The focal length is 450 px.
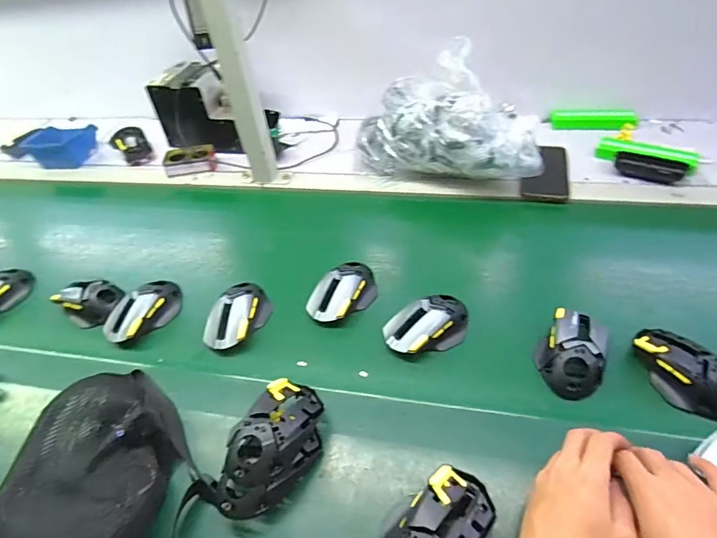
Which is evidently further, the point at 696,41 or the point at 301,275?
the point at 696,41

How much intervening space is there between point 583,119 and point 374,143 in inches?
16.63

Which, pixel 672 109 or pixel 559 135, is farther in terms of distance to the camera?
pixel 672 109

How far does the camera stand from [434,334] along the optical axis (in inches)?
21.84

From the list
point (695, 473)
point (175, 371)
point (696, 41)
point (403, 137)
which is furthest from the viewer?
point (696, 41)

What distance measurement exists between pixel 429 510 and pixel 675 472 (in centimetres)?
20.3

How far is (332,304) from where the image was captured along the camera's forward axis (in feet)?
1.978

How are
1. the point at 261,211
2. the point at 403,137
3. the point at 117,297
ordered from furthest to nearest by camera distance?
1. the point at 261,211
2. the point at 403,137
3. the point at 117,297

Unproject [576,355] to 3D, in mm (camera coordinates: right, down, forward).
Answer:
(244, 96, 507)

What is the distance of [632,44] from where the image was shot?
5.121 ft

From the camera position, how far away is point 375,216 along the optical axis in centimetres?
94.3

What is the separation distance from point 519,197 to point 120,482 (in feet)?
2.280

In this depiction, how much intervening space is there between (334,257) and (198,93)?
0.423 meters

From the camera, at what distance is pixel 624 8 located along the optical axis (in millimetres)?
1498

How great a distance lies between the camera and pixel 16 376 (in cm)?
60.4

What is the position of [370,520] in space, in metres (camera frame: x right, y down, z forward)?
(0.012, 0.243, 0.438)

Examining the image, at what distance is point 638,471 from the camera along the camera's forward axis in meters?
0.377

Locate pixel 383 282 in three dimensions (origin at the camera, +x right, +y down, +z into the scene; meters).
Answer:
(0.055, 0.030, 0.993)

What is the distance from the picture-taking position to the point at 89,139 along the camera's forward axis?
991mm

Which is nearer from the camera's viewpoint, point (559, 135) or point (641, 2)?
point (559, 135)

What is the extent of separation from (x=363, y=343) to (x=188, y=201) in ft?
1.968

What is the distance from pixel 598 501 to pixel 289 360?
0.363 m

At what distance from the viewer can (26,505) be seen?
402 millimetres
